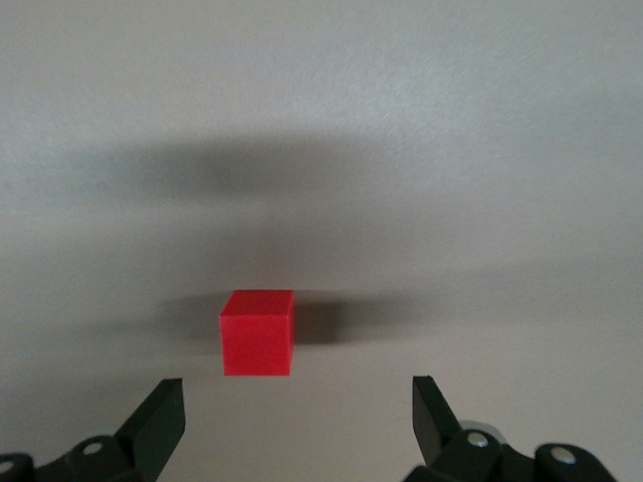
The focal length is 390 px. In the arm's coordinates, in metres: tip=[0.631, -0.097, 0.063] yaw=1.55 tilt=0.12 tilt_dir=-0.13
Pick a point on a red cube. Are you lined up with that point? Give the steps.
Red cube: at (257, 316)
Going straight down, the gripper lands at: (306, 314)
Error right in the picture ≈ -0.022 m
Error up in the picture ≈ 0.014 m
Picture right, in the arm's axes = (cos(yaw), sin(yaw)) = (cos(1.55), sin(1.55)) = (0.021, 1.000)
Picture up, in the arm's axes = (-sin(yaw), cos(yaw)) = (-1.000, 0.021)
Move = error right × picture right + error up × picture up = -0.022 × (0.021, 1.000) + 0.014 × (-1.000, 0.021) = (-0.014, -0.022) m
Target = tip + move = (0.631, -0.097) + (-0.014, -0.022) = (0.617, -0.119) m
Distance to move = √((-0.014)² + (-0.022)²) = 0.026 m
Lined up (within 0.02 m)? 0.026 ≥ 0.02, so no
